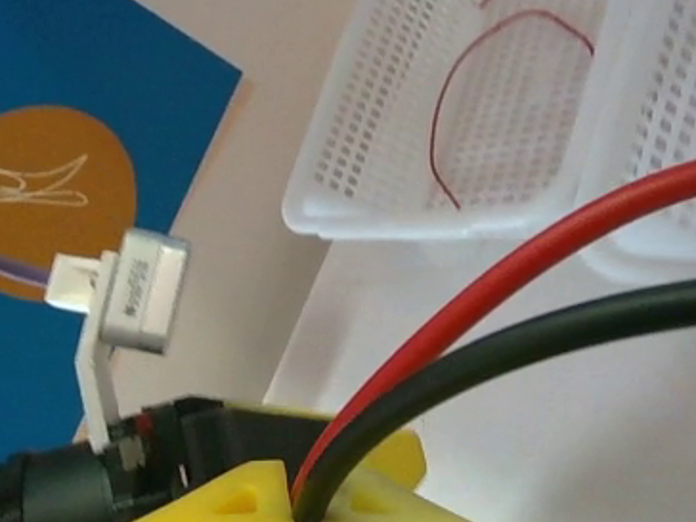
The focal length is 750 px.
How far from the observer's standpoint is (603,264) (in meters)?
0.35

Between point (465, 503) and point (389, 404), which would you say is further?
point (465, 503)

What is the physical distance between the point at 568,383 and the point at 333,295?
25.6 centimetres

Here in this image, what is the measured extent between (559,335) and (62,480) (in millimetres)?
214

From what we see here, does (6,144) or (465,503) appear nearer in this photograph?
(465,503)

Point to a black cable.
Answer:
(685, 301)

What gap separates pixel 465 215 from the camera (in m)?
0.43

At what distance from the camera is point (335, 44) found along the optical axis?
0.75m

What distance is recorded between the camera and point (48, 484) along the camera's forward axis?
0.783ft

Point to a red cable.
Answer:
(609, 205)

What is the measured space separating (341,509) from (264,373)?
67.2cm

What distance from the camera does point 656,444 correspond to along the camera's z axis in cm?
40.9

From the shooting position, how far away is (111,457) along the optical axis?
23.8 cm

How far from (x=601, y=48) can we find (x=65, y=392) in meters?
0.49

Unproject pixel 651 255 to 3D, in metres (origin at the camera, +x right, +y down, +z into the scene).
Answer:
(0.139, -0.003, 0.354)

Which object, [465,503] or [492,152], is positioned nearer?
[465,503]

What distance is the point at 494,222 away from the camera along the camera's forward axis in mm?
411

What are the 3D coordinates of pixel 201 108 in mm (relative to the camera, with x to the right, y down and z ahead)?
(-133, -139, 672)

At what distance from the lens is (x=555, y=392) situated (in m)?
0.47
